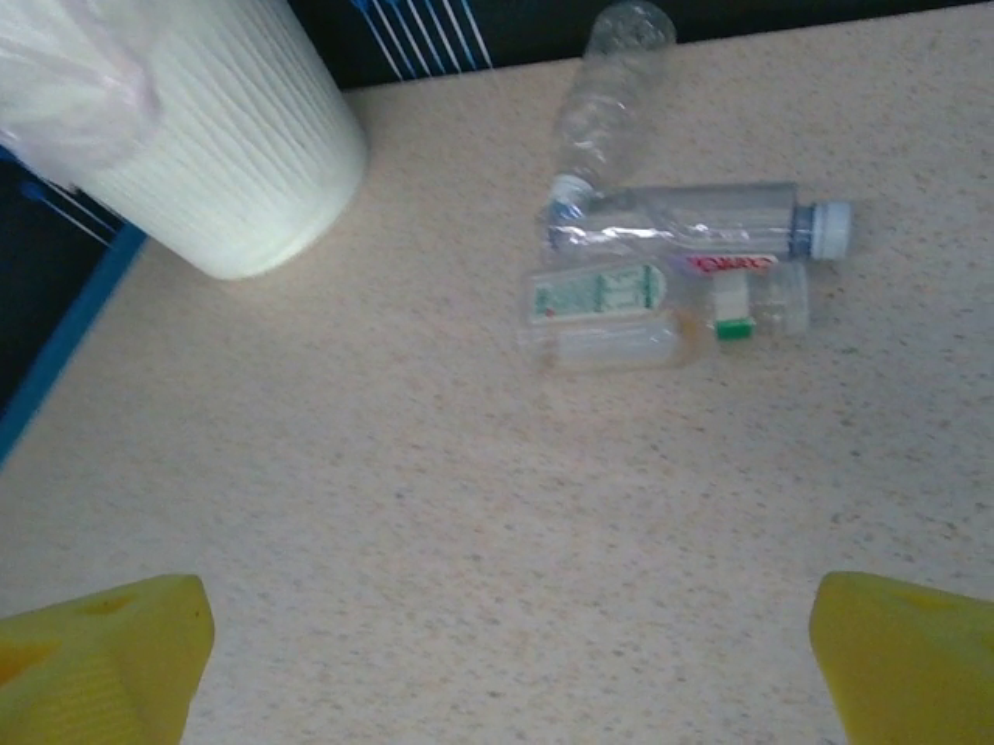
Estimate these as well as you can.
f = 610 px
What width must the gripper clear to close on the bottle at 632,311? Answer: 6.2 centimeters
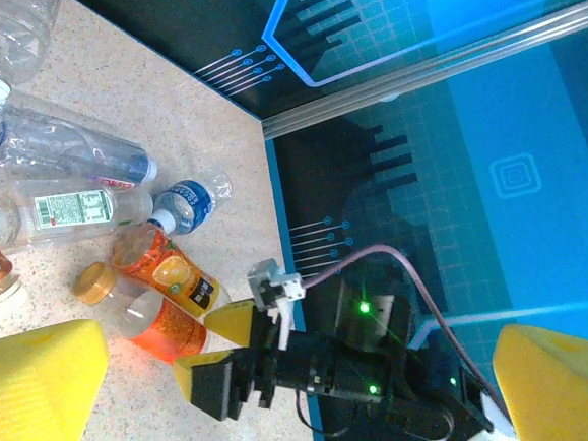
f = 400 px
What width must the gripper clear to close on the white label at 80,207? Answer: 2.8 centimeters
